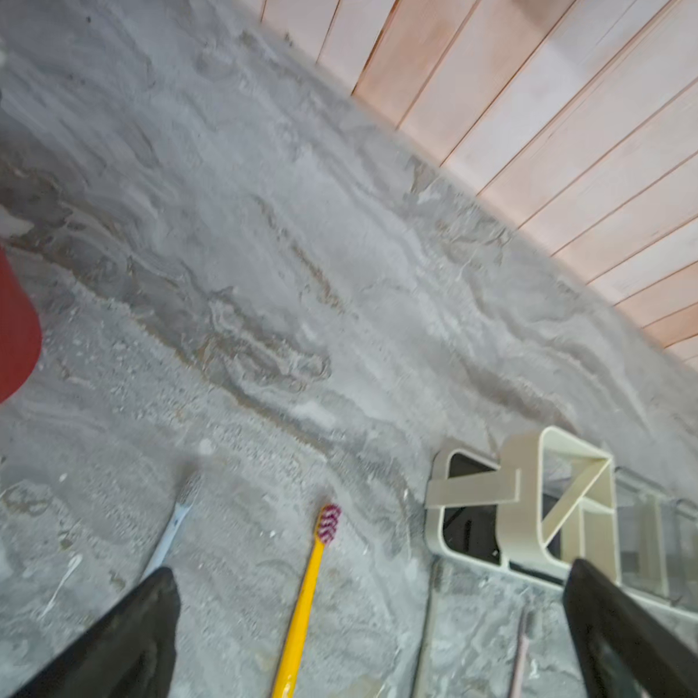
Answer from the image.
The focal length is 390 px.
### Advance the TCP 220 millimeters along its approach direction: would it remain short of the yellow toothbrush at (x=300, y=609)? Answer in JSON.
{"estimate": false}

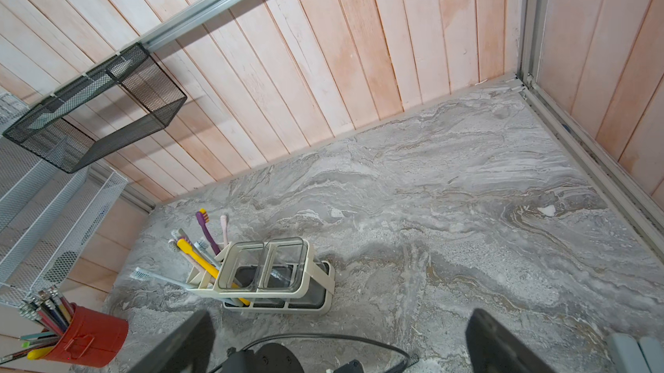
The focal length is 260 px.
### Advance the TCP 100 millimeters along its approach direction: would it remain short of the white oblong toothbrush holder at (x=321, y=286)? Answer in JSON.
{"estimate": true}

